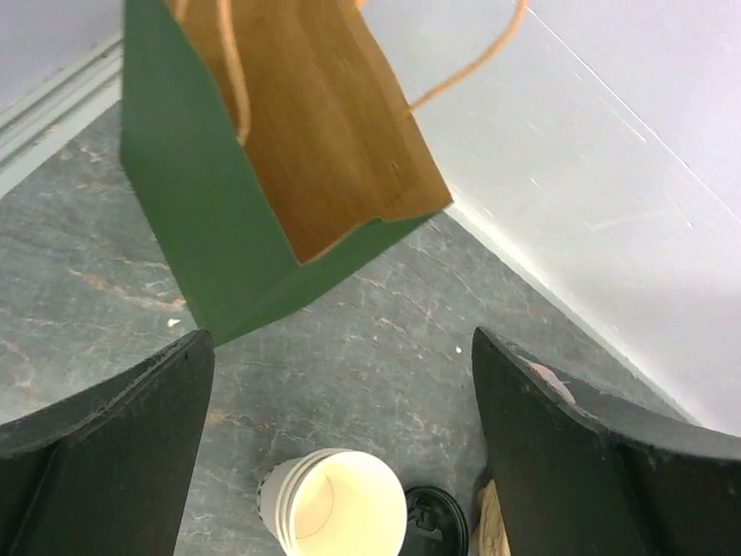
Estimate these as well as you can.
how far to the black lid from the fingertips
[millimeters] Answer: 438 mm
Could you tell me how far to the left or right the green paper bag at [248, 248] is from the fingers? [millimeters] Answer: left: 55 mm
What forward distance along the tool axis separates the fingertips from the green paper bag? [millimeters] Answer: 120 mm
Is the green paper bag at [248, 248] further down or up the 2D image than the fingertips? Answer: up
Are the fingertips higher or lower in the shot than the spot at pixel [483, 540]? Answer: higher
